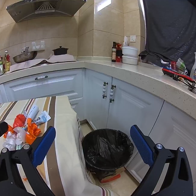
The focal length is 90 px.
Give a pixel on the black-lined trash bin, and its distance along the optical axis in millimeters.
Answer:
[108,147], 496 millimeters

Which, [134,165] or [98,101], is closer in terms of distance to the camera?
[134,165]

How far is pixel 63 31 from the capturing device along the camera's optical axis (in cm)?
101.0

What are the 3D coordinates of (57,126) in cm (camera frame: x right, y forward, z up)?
(-14.5, 30.0, -10.3)

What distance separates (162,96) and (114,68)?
299mm

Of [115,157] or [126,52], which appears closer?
[115,157]

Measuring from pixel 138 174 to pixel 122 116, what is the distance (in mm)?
457

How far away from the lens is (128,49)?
811mm

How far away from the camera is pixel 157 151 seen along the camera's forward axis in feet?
0.19

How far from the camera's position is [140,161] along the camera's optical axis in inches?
16.91

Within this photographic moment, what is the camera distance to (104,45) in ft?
3.03

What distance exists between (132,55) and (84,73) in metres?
0.53

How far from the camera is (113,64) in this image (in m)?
0.58

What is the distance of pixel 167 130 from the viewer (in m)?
0.29

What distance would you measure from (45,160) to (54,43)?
4.436 feet

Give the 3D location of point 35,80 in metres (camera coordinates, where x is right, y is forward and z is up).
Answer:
(-0.520, 0.634, 0.155)

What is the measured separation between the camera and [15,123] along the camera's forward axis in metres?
0.22
